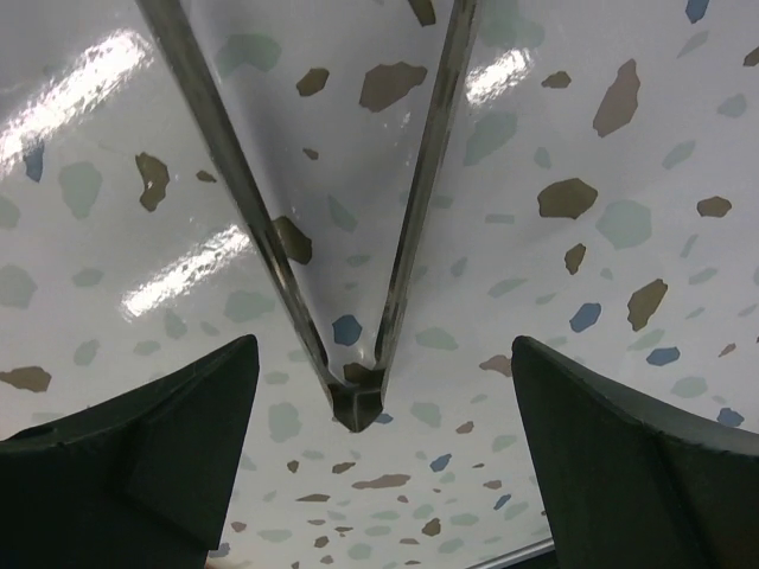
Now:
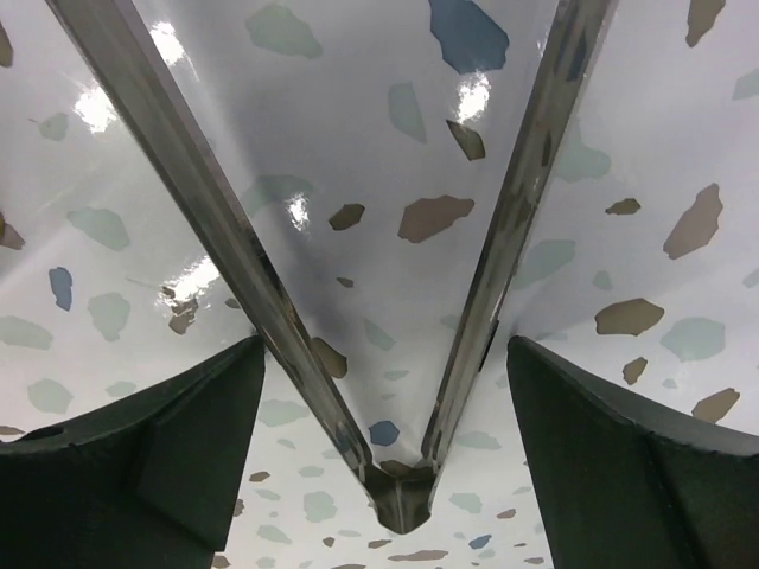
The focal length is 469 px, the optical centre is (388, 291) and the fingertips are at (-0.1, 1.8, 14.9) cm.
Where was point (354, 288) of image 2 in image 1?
[318, 160]
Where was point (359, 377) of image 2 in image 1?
[323, 263]
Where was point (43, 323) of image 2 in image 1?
[12, 196]
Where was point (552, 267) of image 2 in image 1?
[498, 142]
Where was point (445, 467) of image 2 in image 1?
[405, 371]
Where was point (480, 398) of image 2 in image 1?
[437, 289]
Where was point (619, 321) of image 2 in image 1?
[559, 203]
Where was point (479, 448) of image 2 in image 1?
[438, 348]
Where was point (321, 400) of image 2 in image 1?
[289, 291]
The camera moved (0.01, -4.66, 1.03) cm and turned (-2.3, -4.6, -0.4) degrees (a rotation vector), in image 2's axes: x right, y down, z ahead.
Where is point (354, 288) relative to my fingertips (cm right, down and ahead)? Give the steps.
In image 1: (318, 160)
Lens distortion: small
Corrected for the turn = (318, 160) rotated by (2.3, 4.6, 0.4) degrees = (356, 140)
Parallax in y = 140 - 288 = -148 px
Pixels from centre = 140 - 291 = -151 px
Depth = (focal length · move down - pixels from centre · move ahead) / parallax = (469 · (-4.66) - (-151) · 1.03) / (-148) = (-2185.54 - (-155.53)) / (-148) = -2030.01 / (-148) = 13.7 cm
Right of the camera = (x - centre x) · depth / focal length = (354 - 388) · 13.7 / 469 = -1.0 cm
Down from the camera = (y - centre y) · depth / focal length = (288 - 291) · 13.7 / 469 = -0.1 cm
Offset = (right, down, depth) - fingertips = (-1.0, -0.1, 13.7) - (-0.1, 1.8, 14.9) = (-0.9, -1.9, -1.2) cm
Between the fingers? no
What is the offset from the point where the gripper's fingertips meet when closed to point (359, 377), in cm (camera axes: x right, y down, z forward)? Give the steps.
In image 1: (323, 263)
Lens distortion: small
Corrected for the turn = (323, 263) rotated by (2.3, 4.6, 0.4) degrees = (361, 244)
Parallax in y = 244 - 377 = -133 px
Pixels from centre = 244 - 291 = -47 px
Depth = (focal length · move down - pixels from centre · move ahead) / parallax = (469 · (-4.66) - (-47) · 1.03) / (-133) = (-2185.54 - (-48.41)) / (-133) = -2137.13 / (-133) = 16.1 cm
Right of the camera = (x - centre x) · depth / focal length = (359 - 388) · 16.1 / 469 = -1.0 cm
Down from the camera = (y - centre y) · depth / focal length = (377 - 291) · 16.1 / 469 = 3.0 cm
Offset = (right, down, depth) - fingertips = (-1.0, 3.0, 16.1) - (-0.1, 1.8, 14.9) = (-0.9, 1.2, 1.2) cm
Between the fingers? maybe
